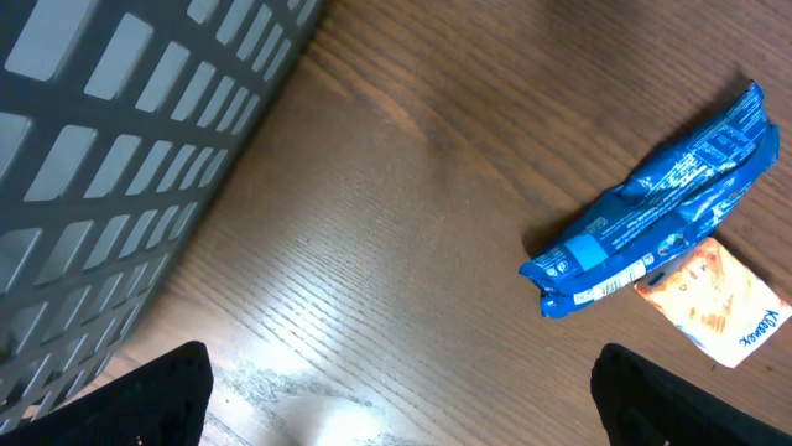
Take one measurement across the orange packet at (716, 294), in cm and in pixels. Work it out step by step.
True size ≈ 5.6 cm
Endpoints: (683, 332), (743, 265)
Apparent size = √((743 − 683)² + (332 − 265)²) = 90 px
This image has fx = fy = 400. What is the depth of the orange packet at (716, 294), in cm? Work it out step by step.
Depth = focal length × true size / apparent size = 400 × 5.6 / 90 = 24.9 cm
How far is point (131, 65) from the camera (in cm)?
12.1
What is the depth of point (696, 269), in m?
0.25
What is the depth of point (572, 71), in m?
0.27
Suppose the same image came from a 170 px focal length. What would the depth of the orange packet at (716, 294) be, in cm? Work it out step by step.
Depth = focal length × true size / apparent size = 170 × 5.6 / 90 = 10.6 cm
